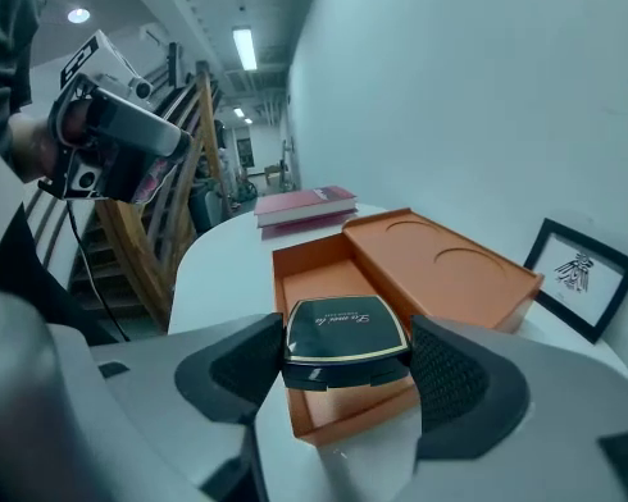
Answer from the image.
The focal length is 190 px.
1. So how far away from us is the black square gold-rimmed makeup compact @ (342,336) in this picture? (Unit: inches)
3 inches
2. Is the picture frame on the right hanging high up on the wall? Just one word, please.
No
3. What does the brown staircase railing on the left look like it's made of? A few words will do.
It looks like wood
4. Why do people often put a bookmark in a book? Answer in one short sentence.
It helps them find the page where they stopped reading.
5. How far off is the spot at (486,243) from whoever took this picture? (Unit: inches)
11 inches
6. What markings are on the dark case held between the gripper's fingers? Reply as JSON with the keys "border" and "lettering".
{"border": "thin gold line", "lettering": "gold script"}
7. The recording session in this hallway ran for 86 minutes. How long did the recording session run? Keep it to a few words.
86 minutes
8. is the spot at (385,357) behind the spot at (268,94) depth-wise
No
